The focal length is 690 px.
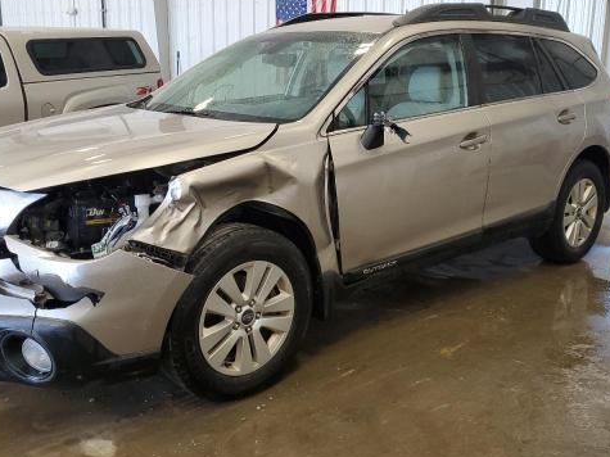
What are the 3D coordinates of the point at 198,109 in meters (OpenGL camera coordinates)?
(-0.54, 0.61, -3.49)

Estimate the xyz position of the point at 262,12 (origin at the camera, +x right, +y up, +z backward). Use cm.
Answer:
(-67, 344, -1087)

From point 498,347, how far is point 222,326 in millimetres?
1555

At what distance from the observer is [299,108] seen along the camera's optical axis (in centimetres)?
319

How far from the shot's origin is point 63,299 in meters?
2.45

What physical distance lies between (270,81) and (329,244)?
3.39 feet

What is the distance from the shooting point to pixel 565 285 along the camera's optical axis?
14.7ft

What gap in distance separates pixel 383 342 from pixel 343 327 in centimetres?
27

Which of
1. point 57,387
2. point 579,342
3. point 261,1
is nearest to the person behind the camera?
point 57,387

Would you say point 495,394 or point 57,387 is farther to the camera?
point 495,394

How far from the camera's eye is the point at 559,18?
467 cm

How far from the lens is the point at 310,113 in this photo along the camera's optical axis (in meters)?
3.12

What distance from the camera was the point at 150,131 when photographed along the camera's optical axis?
2.99 metres

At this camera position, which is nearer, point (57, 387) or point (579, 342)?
point (57, 387)

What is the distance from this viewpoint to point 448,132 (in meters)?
3.58

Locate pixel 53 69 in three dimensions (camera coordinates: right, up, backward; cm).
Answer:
(-246, 155, -668)

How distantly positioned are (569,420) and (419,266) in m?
1.07

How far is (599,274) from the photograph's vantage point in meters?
4.71

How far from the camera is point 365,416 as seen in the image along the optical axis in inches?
115

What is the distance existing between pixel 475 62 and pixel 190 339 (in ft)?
7.47

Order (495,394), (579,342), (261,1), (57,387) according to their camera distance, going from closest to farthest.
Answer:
(57,387), (495,394), (579,342), (261,1)

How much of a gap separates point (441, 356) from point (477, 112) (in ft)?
4.38
